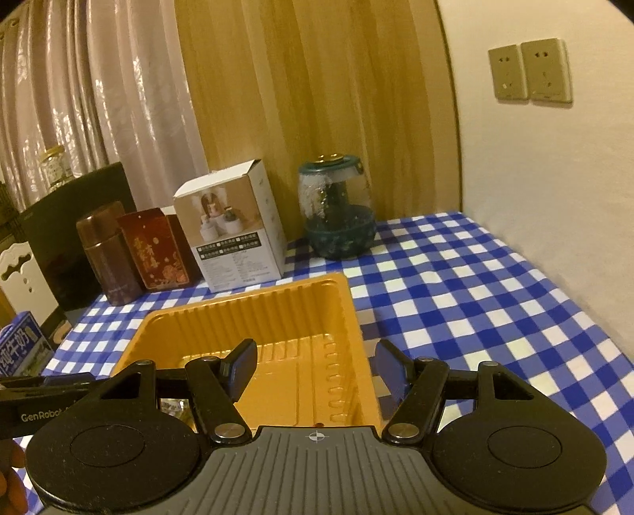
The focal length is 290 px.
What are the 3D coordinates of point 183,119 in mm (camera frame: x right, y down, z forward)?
(-656, -762, 1213)

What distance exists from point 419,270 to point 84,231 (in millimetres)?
615

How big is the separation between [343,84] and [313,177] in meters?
0.209

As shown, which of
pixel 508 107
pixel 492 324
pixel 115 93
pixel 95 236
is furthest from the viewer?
pixel 115 93

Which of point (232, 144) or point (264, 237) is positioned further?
point (232, 144)

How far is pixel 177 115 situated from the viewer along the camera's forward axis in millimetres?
1196

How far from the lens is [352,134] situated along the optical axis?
1.682 feet

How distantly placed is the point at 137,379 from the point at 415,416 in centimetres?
7.9

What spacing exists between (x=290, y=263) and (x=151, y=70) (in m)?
1.351

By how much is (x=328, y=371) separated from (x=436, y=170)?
470 millimetres

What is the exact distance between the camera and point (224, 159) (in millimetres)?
519

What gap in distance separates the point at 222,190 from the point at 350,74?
1.045 feet

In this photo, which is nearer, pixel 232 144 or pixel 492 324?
pixel 492 324

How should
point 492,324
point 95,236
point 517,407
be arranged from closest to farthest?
1. point 517,407
2. point 492,324
3. point 95,236

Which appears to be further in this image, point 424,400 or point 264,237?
point 264,237

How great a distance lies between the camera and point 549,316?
283 millimetres

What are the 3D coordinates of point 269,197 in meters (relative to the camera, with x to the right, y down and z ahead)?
(-0.084, -0.137, 0.512)

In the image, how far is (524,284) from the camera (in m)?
0.346

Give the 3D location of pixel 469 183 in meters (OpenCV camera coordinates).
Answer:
(0.321, -0.189, 0.540)

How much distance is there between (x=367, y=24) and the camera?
0.401m

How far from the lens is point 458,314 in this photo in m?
0.335

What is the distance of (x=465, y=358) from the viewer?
0.906 ft

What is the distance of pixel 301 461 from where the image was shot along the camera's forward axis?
1.92 inches
